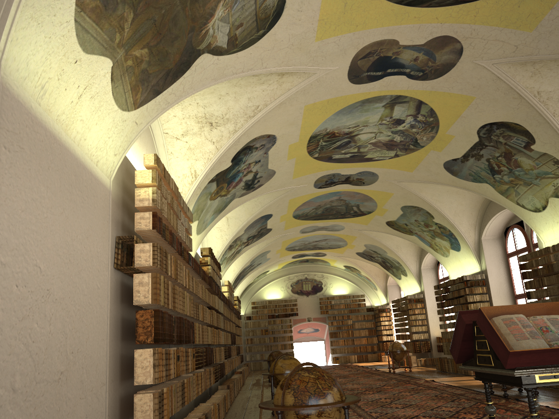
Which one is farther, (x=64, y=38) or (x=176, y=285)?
(x=176, y=285)

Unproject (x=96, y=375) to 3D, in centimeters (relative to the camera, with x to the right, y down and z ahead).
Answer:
(-228, 195, 604)

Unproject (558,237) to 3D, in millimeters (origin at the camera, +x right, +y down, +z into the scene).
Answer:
(8342, 551, 14460)

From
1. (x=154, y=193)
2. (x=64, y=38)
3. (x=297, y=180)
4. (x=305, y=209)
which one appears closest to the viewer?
(x=64, y=38)

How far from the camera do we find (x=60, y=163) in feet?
17.4

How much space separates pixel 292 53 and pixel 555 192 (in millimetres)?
9025

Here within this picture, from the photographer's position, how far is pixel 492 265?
19408 mm

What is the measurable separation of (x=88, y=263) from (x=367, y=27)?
263 inches

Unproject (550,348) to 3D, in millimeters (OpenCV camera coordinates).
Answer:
(3103, 1486, 5542)

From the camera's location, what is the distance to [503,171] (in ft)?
47.6

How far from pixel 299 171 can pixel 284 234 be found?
9.34m

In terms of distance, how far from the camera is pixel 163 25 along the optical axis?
20.9ft

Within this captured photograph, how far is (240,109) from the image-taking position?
1080 centimetres

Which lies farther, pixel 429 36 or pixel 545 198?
pixel 545 198

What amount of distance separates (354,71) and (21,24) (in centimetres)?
771

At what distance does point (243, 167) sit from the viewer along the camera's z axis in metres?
13.3

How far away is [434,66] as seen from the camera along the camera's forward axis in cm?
1085

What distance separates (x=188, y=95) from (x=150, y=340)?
4.05 metres

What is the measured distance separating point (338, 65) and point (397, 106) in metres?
2.95

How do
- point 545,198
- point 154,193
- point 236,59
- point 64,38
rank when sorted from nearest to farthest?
point 64,38, point 154,193, point 236,59, point 545,198

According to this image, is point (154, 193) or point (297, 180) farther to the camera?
point (297, 180)

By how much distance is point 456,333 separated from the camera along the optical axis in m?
7.05

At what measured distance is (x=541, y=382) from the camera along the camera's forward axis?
18.7ft
